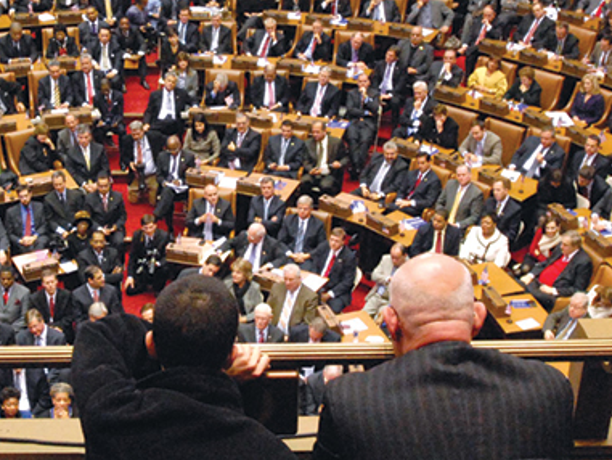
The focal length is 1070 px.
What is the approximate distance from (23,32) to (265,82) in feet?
12.4

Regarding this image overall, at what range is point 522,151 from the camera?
40.9 feet

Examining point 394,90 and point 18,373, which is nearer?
point 18,373

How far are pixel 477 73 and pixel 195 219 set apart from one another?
4493mm

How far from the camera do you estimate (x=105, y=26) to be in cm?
1497

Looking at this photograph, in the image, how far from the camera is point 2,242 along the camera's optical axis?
11032 mm

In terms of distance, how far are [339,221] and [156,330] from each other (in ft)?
29.7

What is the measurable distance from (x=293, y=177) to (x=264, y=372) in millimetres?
9733

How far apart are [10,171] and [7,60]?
3.13 metres

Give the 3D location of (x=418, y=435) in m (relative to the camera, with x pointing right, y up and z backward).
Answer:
(0.24, -0.44, -2.44)

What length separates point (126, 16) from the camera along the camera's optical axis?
15458 millimetres

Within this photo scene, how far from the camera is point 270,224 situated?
1145 centimetres

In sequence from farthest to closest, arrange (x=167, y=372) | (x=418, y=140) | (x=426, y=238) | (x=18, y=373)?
(x=418, y=140) → (x=426, y=238) → (x=18, y=373) → (x=167, y=372)

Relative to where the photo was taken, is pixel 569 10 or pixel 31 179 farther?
pixel 569 10

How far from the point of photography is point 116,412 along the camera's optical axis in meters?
2.40

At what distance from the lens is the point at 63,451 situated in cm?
314

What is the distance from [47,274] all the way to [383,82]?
6156mm

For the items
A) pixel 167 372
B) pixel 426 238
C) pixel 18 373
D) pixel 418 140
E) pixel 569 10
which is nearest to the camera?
pixel 167 372

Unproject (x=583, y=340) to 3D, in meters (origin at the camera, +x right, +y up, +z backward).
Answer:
(0.66, -0.26, -2.73)

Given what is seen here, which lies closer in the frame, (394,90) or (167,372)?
(167,372)

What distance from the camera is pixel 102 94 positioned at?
532 inches

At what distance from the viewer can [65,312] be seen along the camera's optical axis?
9986mm

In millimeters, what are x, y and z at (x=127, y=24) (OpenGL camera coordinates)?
(-2574, 2958, -15131)
